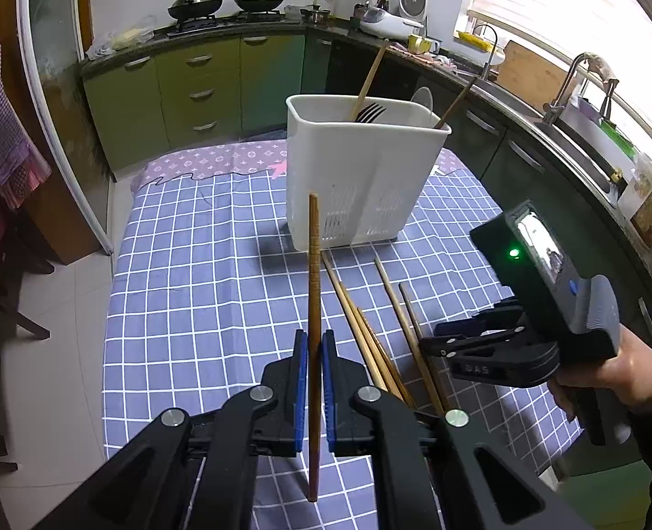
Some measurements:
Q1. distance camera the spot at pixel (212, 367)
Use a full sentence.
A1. The camera's distance to the spot at pixel (212, 367) comes out to 22.7 centimeters.

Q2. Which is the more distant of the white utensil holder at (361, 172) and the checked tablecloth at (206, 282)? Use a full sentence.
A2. Of the two, the white utensil holder at (361, 172) and the checked tablecloth at (206, 282), the farther is the checked tablecloth.

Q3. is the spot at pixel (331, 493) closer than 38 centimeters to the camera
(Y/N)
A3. Y

